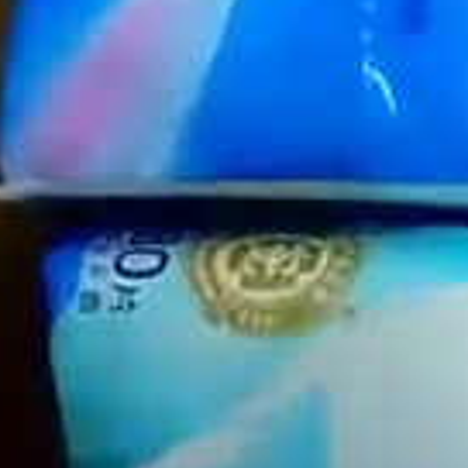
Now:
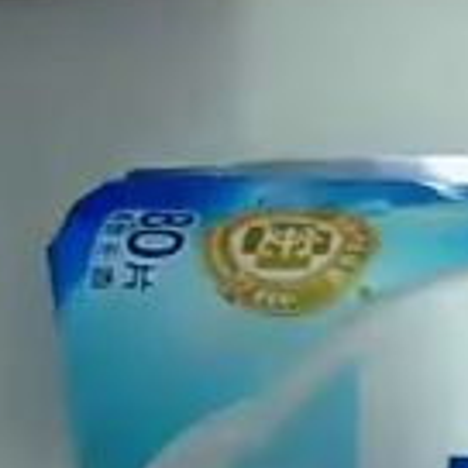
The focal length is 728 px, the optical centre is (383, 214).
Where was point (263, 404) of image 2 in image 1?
moved
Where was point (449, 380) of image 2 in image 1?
moved
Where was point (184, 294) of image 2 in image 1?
moved
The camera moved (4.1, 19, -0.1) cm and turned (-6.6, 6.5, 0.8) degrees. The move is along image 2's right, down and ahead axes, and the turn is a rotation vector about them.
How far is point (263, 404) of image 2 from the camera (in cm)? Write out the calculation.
In image 1: it moved, so can't triangulate
Estimated depth ≈ 6.7 cm
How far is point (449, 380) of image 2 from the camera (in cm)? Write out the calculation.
In image 1: it moved, so can't triangulate
Estimated depth ≈ 6.4 cm
